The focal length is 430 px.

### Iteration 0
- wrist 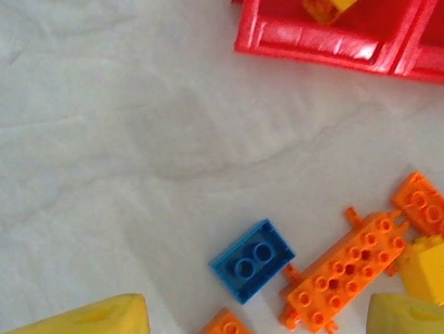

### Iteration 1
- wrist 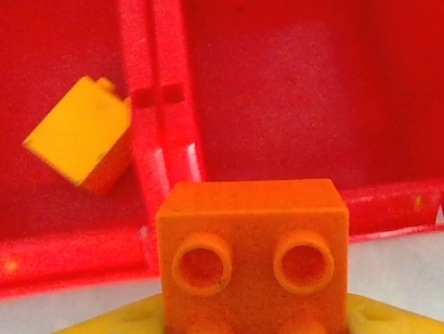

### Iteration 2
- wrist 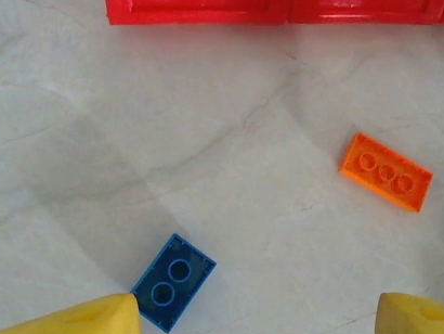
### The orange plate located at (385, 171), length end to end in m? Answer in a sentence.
Along its longest axis, the orange plate located at (385, 171) measures 0.067 metres.

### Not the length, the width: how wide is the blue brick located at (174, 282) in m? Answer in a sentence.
Measured across, the blue brick located at (174, 282) comes to 0.032 metres.

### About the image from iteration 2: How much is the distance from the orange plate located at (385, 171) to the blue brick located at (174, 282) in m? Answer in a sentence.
The distance separating the orange plate located at (385, 171) and the blue brick located at (174, 282) is roughly 0.165 metres.

